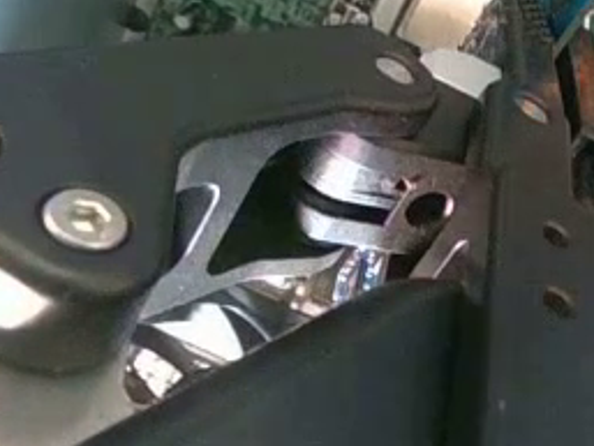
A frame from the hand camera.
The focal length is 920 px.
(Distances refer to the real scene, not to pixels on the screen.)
What is the Euclidean distance between the spot at (79, 257) and the spot at (511, 195)? Roughly is fine.

about 2 inches

Quick one: depth of the spot at (380, 232)? Roughly is fine.

about 5 inches

Is the spot at (79, 257) located more distant from the camera compared to the spot at (544, 137)?

no

Depth reading at the spot at (537, 424)? Roughly is fine.

about 3 inches

How far into the scene is the spot at (190, 188), counting from the camera? Roughly is fine.

about 4 inches

What depth would a depth sensor at the camera report for the spot at (511, 195)? Roughly is fine.

about 4 inches

